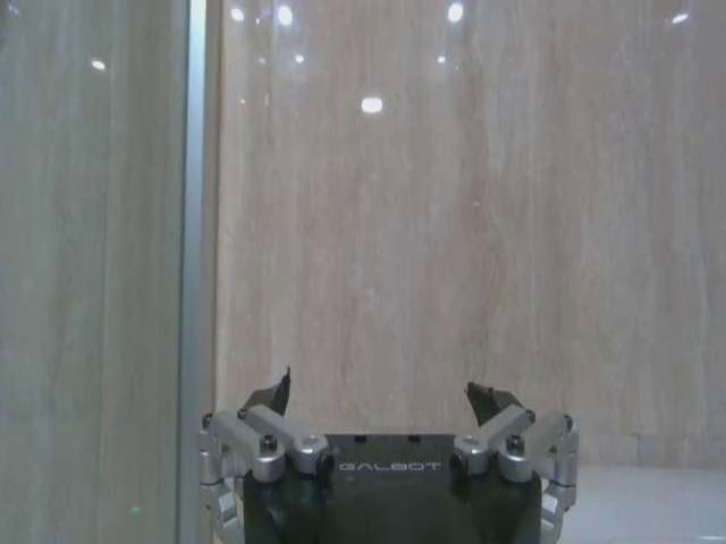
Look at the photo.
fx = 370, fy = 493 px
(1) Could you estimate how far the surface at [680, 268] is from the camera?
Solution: 20.4 inches
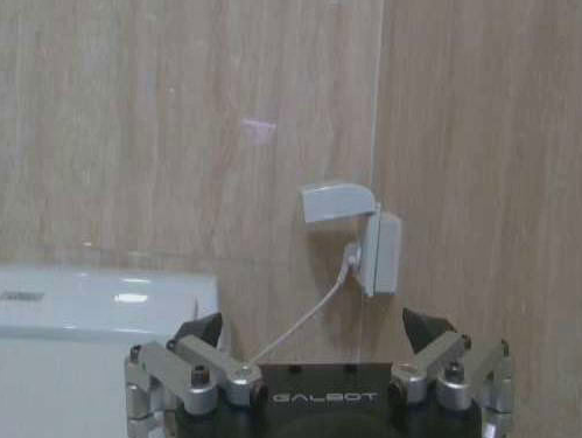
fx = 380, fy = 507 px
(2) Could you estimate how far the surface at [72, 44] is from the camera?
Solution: 25.9 inches
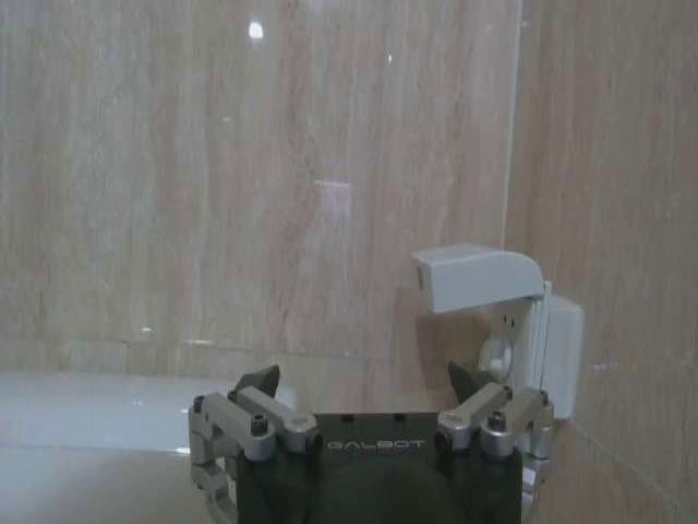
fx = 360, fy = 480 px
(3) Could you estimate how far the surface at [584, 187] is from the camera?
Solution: 14.4 inches
